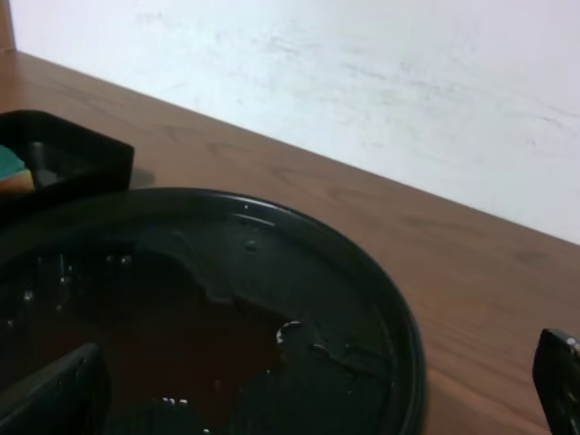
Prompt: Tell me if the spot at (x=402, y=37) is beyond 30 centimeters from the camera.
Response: yep

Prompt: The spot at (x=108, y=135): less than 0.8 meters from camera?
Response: yep

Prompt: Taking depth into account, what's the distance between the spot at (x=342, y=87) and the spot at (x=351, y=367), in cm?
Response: About 42.6 centimeters apart.

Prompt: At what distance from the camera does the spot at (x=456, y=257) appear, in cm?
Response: Roughly 47.1 centimeters from the viewpoint.

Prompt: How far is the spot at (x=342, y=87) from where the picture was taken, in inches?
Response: Its depth is about 24.2 inches.

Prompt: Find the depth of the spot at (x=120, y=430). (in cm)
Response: The depth is 25.1 centimeters.

